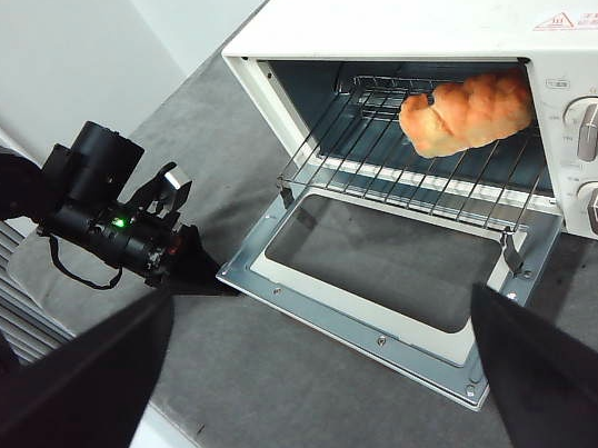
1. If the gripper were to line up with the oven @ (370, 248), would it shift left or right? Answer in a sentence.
With the gripper as reference, the oven @ (370, 248) sits to the right.
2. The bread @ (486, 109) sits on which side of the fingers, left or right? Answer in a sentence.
The bread @ (486, 109) is positioned to the gripper's right.
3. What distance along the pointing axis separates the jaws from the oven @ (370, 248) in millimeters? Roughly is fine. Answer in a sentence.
The remaining forward travel before the fingers are even with the oven @ (370, 248) is 344 mm.
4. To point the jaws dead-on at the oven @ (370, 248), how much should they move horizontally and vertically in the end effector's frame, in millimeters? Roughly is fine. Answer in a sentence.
To center the oven @ (370, 248) on the tool axis, the gripper moves 50 mm to the right and 176 mm down.
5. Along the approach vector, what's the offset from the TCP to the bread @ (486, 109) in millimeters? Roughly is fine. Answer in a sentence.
Moving straight along its axis, the tool tip reaches the level of the bread @ (486, 109) after 285 mm.
